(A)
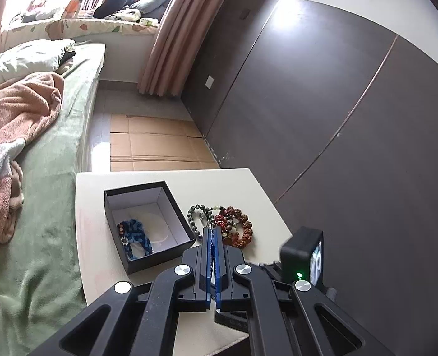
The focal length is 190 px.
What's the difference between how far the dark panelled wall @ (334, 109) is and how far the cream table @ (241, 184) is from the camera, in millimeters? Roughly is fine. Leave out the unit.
149
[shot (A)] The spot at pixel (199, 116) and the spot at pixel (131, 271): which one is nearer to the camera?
spot at pixel (131, 271)
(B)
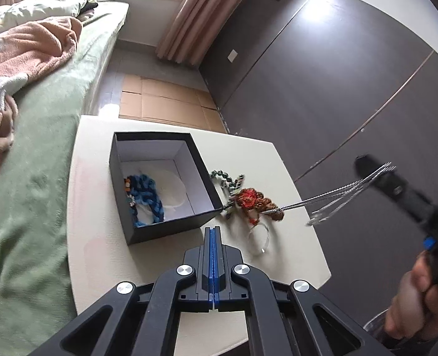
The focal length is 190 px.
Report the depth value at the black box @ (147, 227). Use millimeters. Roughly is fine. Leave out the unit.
159
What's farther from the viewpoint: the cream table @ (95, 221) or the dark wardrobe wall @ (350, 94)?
dark wardrobe wall
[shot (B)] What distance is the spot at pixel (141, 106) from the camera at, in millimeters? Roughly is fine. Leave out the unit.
978
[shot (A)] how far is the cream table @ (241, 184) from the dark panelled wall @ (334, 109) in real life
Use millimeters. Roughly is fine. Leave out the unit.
531
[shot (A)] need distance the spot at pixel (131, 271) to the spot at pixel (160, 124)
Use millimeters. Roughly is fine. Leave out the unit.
1283
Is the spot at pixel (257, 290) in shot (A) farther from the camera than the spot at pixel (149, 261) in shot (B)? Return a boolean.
false
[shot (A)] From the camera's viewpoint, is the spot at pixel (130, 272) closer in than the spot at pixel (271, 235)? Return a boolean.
true
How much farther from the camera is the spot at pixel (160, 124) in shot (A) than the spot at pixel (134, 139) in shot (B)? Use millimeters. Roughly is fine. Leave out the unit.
1133
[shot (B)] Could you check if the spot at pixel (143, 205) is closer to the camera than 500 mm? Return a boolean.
true
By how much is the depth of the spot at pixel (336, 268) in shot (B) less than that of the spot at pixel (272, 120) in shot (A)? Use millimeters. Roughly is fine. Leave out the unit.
309
